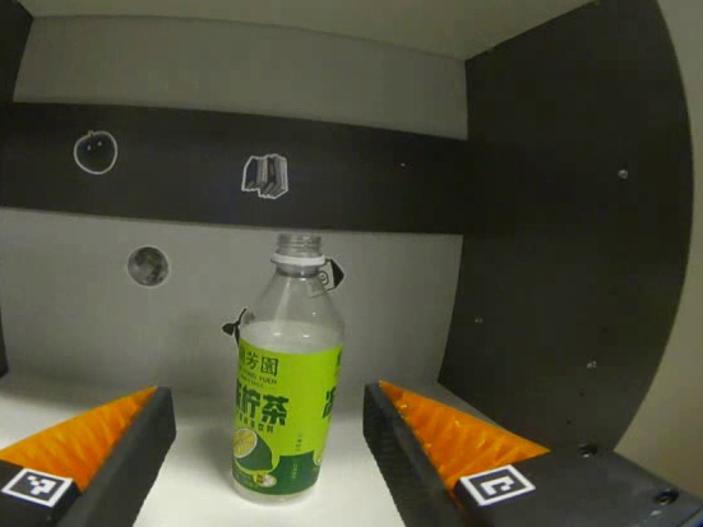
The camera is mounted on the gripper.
Prompt: Can you tell how far the bottle is from the camera? No need to be exact.
Response: ~239 mm

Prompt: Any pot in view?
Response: no

